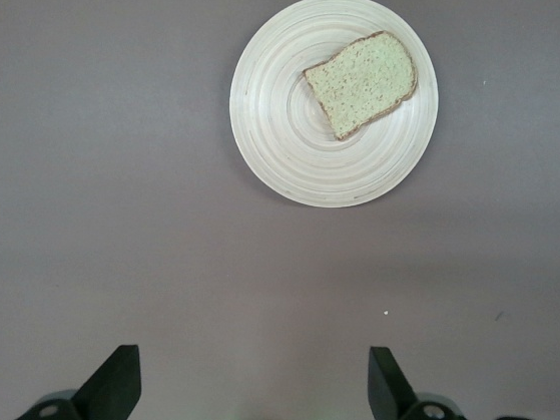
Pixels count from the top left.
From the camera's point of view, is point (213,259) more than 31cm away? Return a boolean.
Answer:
true
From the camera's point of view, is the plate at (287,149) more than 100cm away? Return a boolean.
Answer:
false
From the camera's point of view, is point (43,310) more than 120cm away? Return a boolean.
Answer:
false
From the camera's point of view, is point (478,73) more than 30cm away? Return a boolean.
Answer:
true
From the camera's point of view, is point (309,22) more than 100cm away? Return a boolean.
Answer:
false
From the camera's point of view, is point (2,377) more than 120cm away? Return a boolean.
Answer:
false
